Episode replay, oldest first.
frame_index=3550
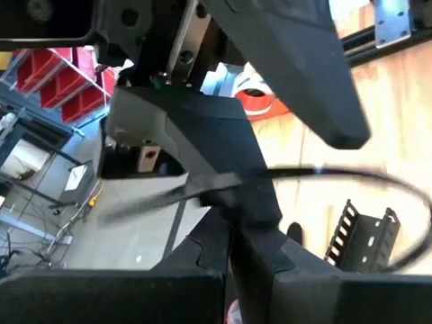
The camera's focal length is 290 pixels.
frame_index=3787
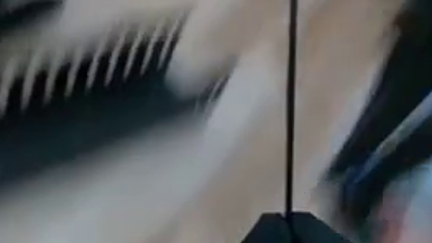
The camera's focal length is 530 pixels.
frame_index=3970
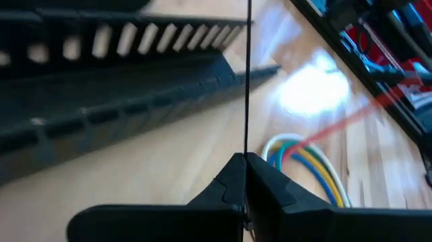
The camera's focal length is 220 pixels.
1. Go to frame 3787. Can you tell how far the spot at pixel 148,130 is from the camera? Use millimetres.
342 mm
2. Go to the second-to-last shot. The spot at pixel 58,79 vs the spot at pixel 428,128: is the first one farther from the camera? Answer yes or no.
Yes
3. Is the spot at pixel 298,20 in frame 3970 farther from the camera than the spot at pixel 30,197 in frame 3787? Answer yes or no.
Yes
